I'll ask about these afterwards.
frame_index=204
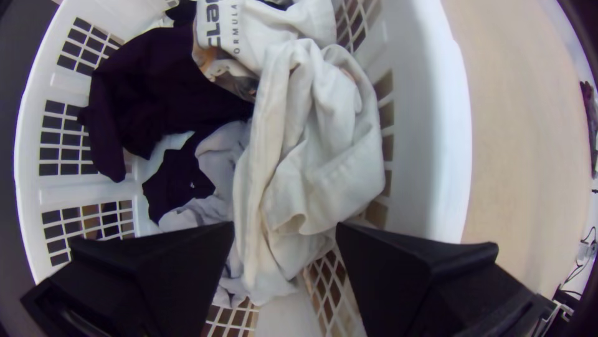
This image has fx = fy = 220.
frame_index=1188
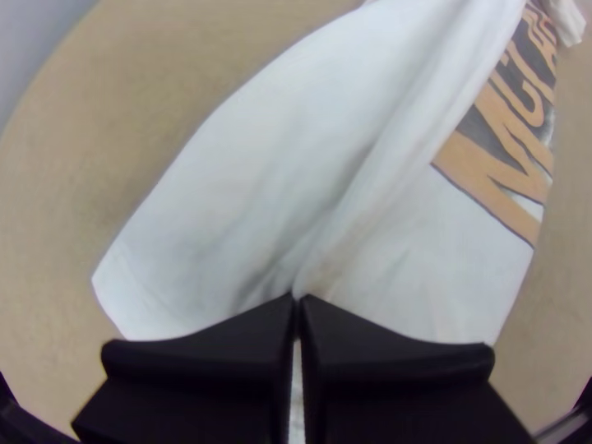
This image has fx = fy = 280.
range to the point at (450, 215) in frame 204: 7.3 centimeters.
